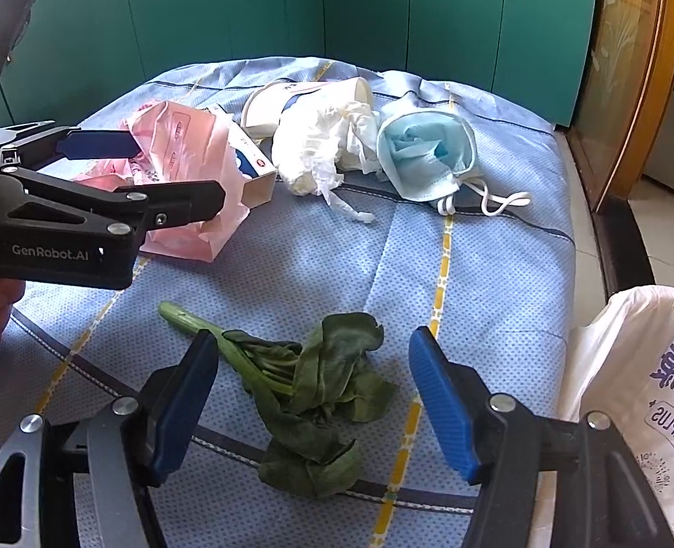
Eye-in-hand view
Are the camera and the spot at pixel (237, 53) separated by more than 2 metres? No.
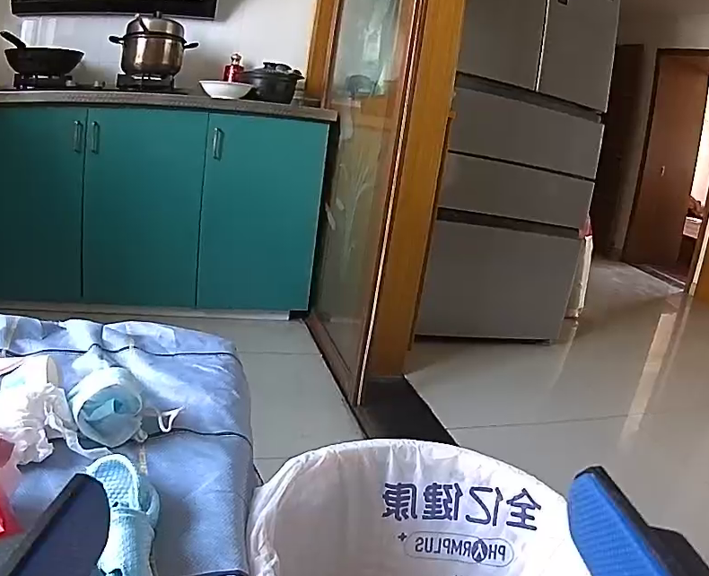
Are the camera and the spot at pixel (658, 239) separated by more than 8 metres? No.
